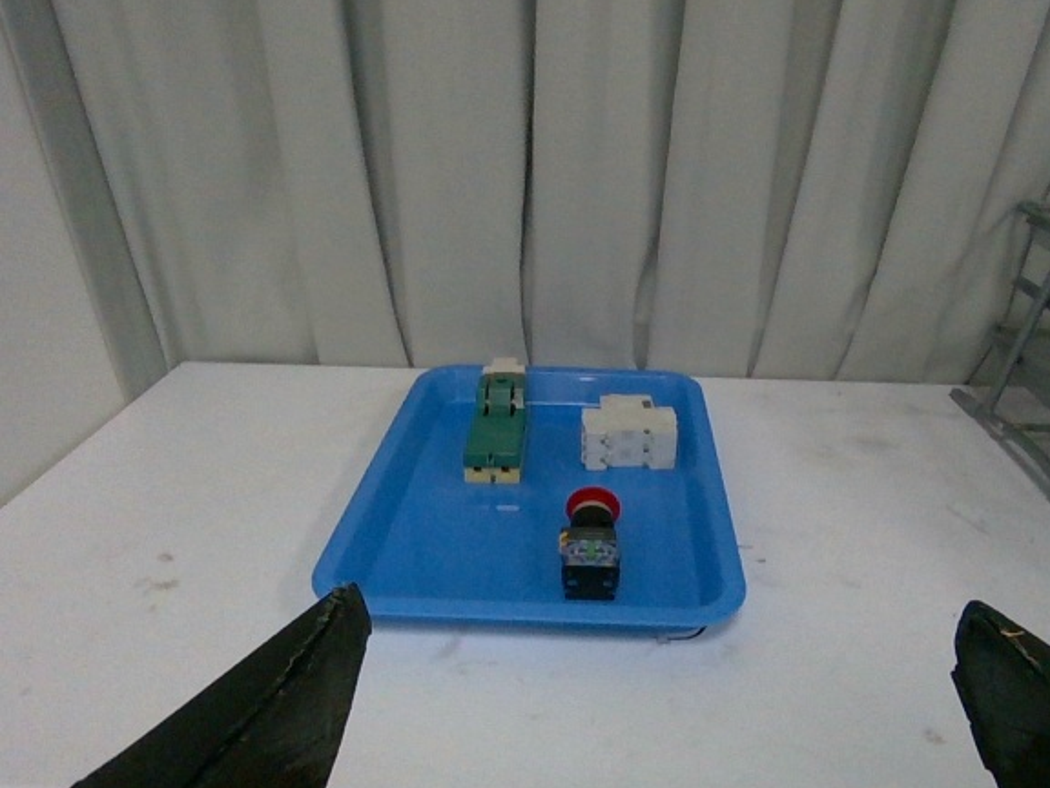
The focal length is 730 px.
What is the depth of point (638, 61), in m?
0.577
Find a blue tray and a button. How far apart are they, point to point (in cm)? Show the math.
Blue tray: at (438, 539), depth ~ 52.0 cm
Button: at (591, 535), depth ~ 47.0 cm
Difference in the image plane ~ 10.9 cm
Depth difference = 52.0 - 47.0 = 5.0 cm
Total distance = sqrt(difference in the image plane**2 + depth difference**2) = sqrt(10.9**2 + 5.0**2) = 12.0 cm
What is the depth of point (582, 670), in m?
0.425
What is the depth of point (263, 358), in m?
0.754
